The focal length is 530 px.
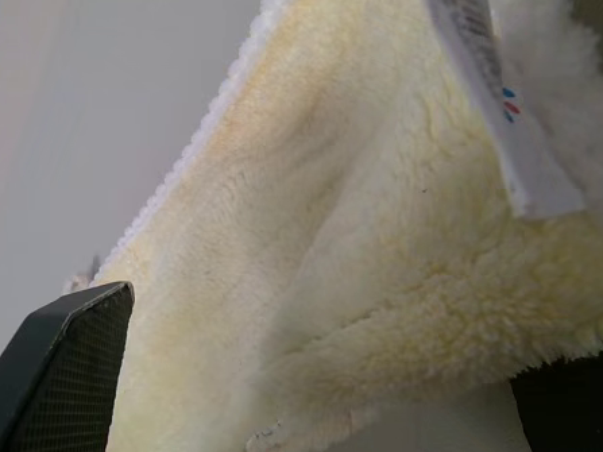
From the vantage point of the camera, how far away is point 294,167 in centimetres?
11.1

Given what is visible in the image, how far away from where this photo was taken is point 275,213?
11.4 cm

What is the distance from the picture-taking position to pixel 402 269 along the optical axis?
2.69 inches

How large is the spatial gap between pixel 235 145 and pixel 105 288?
5.0cm

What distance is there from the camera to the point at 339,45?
101 mm

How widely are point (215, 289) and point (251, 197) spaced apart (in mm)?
26

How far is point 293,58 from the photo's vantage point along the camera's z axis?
112mm

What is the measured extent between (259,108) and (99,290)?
0.06m

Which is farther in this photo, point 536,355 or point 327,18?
point 327,18

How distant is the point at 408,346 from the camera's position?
0.221ft

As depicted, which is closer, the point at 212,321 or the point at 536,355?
the point at 536,355

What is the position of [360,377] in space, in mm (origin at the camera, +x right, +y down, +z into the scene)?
(8, 21, 72)

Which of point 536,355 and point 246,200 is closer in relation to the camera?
point 536,355

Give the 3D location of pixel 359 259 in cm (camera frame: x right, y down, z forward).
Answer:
(0.8, 0.5, 7.2)

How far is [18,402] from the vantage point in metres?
0.06

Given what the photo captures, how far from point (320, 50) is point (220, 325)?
0.07 meters

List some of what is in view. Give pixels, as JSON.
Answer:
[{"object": "white label", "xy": [491, 78]}]

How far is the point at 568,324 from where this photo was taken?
63 mm
